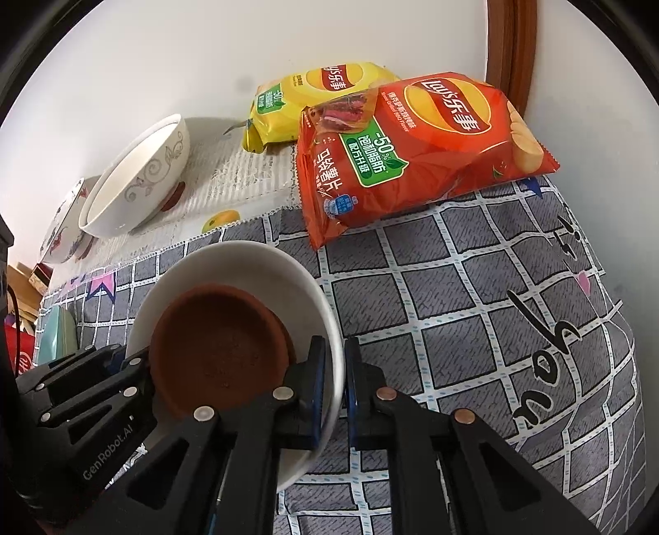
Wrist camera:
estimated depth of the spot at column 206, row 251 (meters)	0.125
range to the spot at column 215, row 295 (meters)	0.115
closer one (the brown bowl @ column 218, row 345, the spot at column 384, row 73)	brown bowl @ column 218, row 345
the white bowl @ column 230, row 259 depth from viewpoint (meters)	0.128
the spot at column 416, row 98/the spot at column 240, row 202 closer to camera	spot at column 416, row 98
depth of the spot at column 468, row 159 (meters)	0.128
